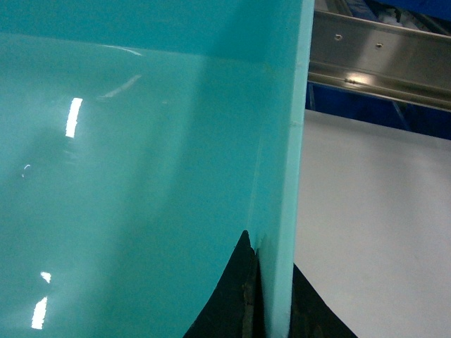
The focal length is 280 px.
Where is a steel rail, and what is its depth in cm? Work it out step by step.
Position in the image: (380, 59)
Edges: (375, 95), (390, 25)
Size in the image = sqrt((390 - 375)^2 + (95 - 25)^2) = 72 px
Actual size: about 10.8 cm
Distance = focal length * actual size / size in the image = 280 * 10.8 / 72 = 42.0 cm
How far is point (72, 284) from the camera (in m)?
0.156
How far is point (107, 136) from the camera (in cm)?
18.2
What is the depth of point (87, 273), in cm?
15.8
